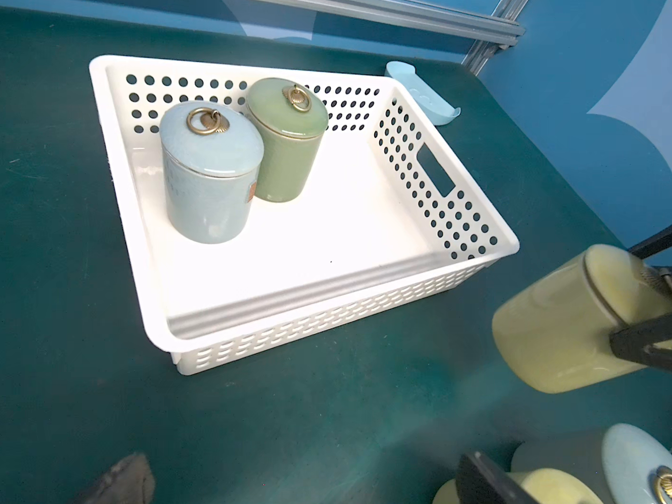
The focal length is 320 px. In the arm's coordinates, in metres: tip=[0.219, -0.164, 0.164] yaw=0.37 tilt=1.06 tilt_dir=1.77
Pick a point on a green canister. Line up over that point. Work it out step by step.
Green canister: at (287, 113)
Going straight down, the gripper lands at: (240, 478)
Offset right in the picture ≈ 0.002 m
Offset up in the picture ≈ 0.254 m
Picture right, in the arm's axes = (cos(yaw), sin(yaw)) = (cos(0.37), sin(0.37)) = (0.932, 0.362)
Picture up, in the arm's axes = (-sin(yaw), cos(yaw)) = (-0.362, 0.932)
Move = offset right * picture right + offset up * picture up = 0.002 * (0.932, 0.362) + 0.254 * (-0.362, 0.932) = (-0.090, 0.237) m
Target = tip + move = (0.219, -0.164) + (-0.090, 0.237) = (0.129, 0.073) m
Distance to move = sqrt((-0.090)^2 + 0.237^2) = 0.254 m
Lined up before the move (within 0.02 m)? 0.254 >= 0.02, so no
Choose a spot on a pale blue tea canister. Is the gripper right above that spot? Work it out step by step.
Pale blue tea canister: at (211, 141)
Going straight down, the gripper lands at: (240, 478)
Offset right in the picture ≈ -0.054 m
Offset up in the picture ≈ 0.195 m
Picture right, in the arm's axes = (cos(yaw), sin(yaw)) = (cos(0.37), sin(0.37)) = (0.932, 0.362)
Picture up, in the arm's axes = (-sin(yaw), cos(yaw)) = (-0.362, 0.932)
Move = offset right * picture right + offset up * picture up = -0.054 * (0.932, 0.362) + 0.195 * (-0.362, 0.932) = (-0.121, 0.162) m
Target = tip + move = (0.219, -0.164) + (-0.121, 0.162) = (0.098, -0.002) m
Distance to move = sqrt((-0.121)^2 + 0.162^2) = 0.202 m
Lined up (within 0.02 m)? 0.202 >= 0.02, so no
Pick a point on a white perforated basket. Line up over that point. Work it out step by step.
White perforated basket: at (373, 242)
Going straight down, the gripper lands at: (240, 478)
Offset right in the picture ≈ 0.124 m
Offset up in the picture ≈ 0.212 m
Picture right, in the arm's axes = (cos(yaw), sin(yaw)) = (cos(0.37), sin(0.37)) = (0.932, 0.362)
Picture up, in the arm's axes = (-sin(yaw), cos(yaw)) = (-0.362, 0.932)
Move = offset right * picture right + offset up * picture up = 0.124 * (0.932, 0.362) + 0.212 * (-0.362, 0.932) = (0.039, 0.242) m
Target = tip + move = (0.219, -0.164) + (0.039, 0.242) = (0.258, 0.078) m
Distance to move = sqrt(0.039^2 + 0.242^2) = 0.245 m
Lined up before the move (within 0.02 m)? 0.245 >= 0.02, so no
